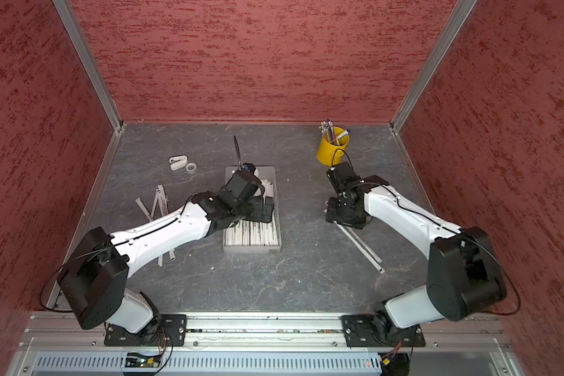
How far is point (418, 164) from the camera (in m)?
1.136
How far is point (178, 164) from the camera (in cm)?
107.8
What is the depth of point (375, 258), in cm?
87.8
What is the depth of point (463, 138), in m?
0.902
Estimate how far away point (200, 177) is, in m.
1.064
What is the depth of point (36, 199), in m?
0.789
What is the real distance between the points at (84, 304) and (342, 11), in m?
0.965
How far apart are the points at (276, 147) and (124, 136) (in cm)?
62.2
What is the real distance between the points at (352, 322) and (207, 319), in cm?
38.1
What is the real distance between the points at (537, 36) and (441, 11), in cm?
29.7
